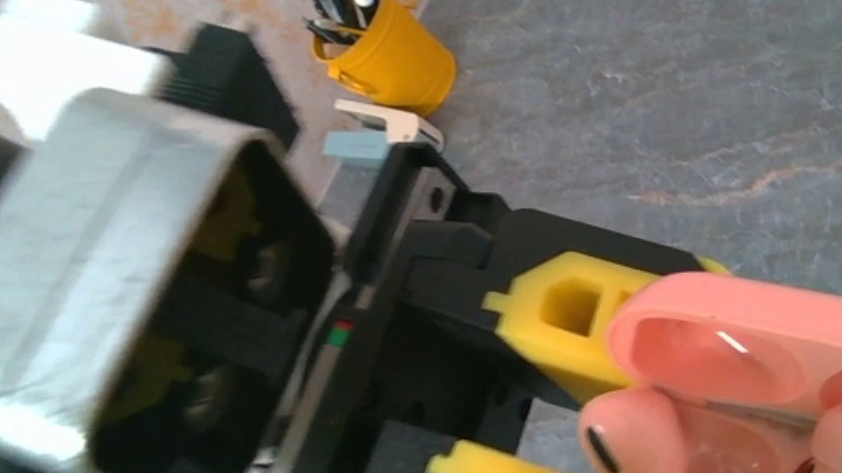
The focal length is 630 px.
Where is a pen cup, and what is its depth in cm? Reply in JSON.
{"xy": [398, 64], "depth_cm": 59.8}
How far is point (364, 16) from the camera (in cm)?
56.8
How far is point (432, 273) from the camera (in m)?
0.131
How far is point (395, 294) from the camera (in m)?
0.131
